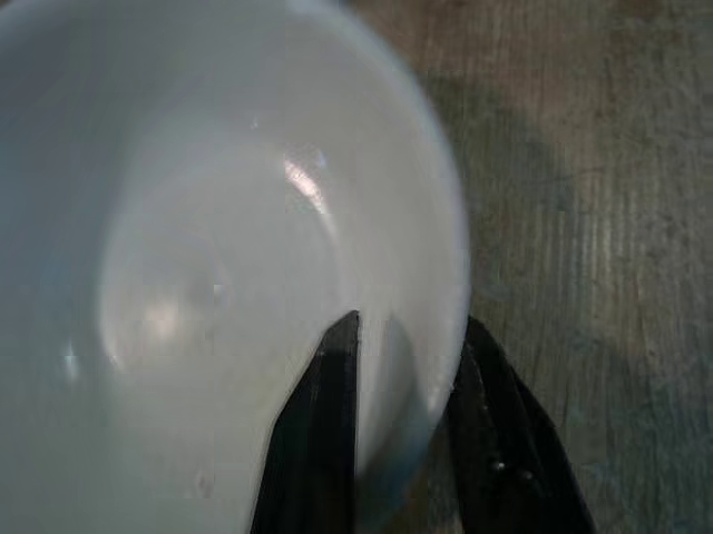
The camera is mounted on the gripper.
depth from camera for the bowl at (202, 268) 0.130 m
depth from camera for the spot at pixel (442, 323) 0.078 m
depth from camera for the spot at pixel (18, 22) 0.112 m
depth from camera for the spot at pixel (661, 438) 0.102 m
